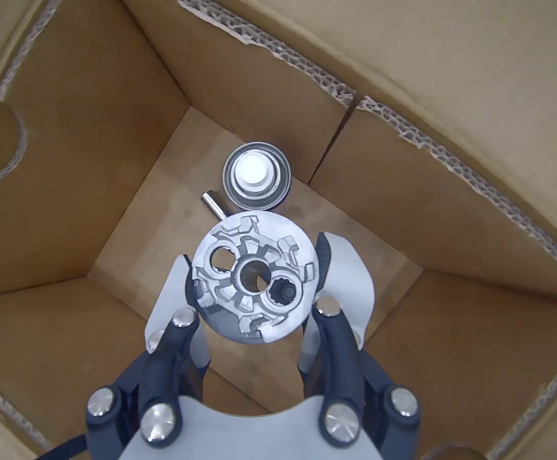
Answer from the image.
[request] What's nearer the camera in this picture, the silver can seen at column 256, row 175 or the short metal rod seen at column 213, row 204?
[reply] The silver can is nearer the lens.
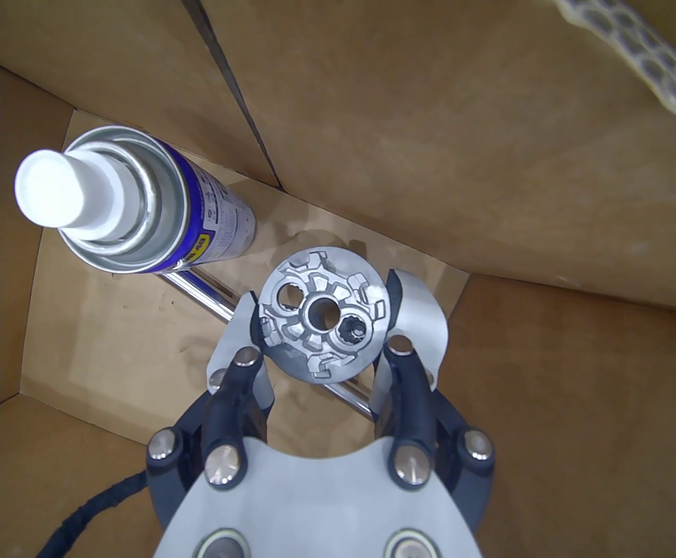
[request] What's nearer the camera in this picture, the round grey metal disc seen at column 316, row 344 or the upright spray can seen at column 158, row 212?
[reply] The upright spray can is nearer the lens.
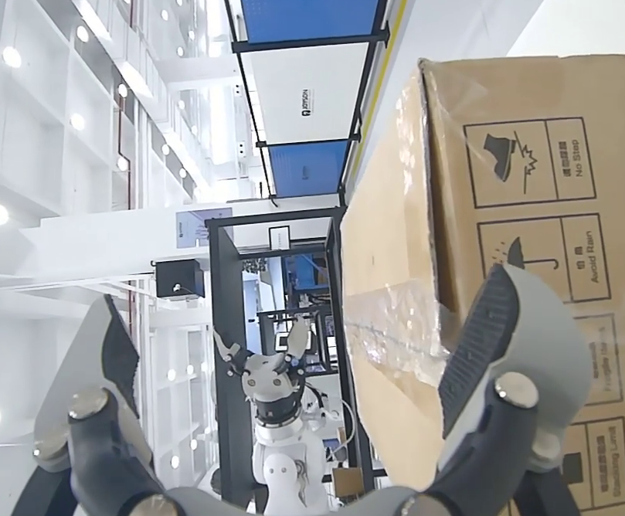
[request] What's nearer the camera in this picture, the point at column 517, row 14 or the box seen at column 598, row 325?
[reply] The box seen at column 598, row 325 is nearer the lens.
